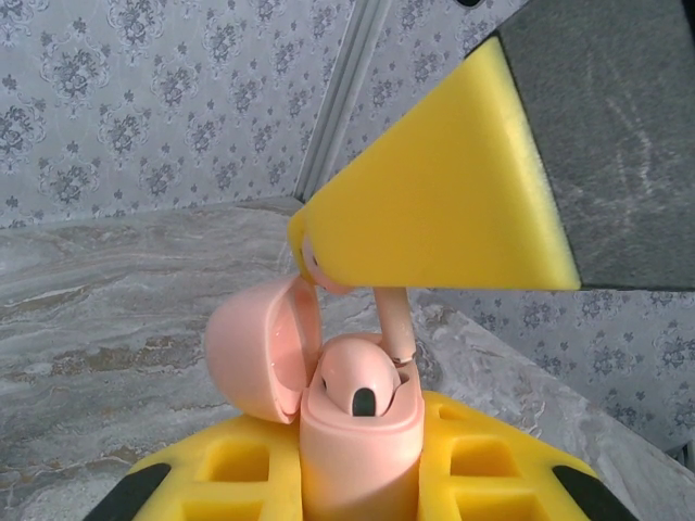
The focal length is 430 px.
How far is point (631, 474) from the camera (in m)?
0.469
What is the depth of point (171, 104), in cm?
53.1
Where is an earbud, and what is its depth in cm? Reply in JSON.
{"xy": [361, 377], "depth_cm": 6.1}
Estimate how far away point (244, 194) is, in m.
0.723
